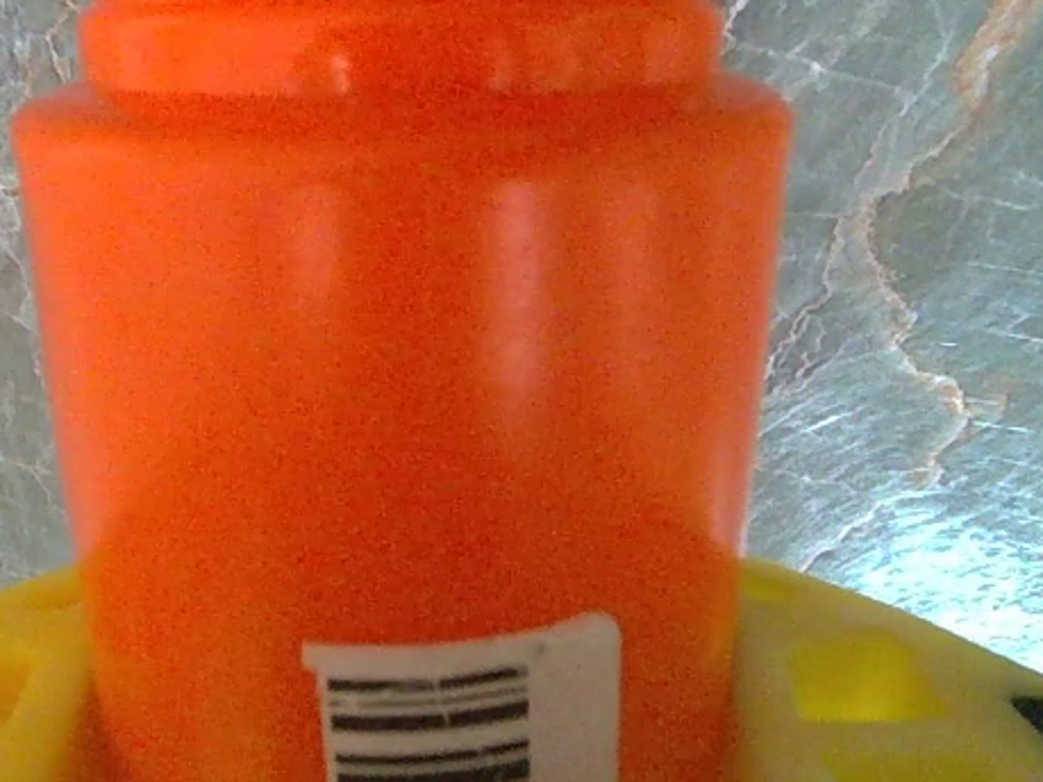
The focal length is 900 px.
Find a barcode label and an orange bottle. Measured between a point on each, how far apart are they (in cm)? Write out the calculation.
Barcode label: pixel (501, 721), depth: about 5.5 cm
Orange bottle: pixel (405, 180), depth: about 4.6 cm
Gap in the image plane: about 3.3 cm
Depth gap = 5.5 - 4.6 = 0.9 cm
Total distance = sqrt(gap in the image plane^2 + depth gap^2) = sqrt(3.3^2 + 0.9^2) = 3.4 cm
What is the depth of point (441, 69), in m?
0.05
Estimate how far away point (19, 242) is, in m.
0.14
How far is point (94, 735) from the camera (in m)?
0.06
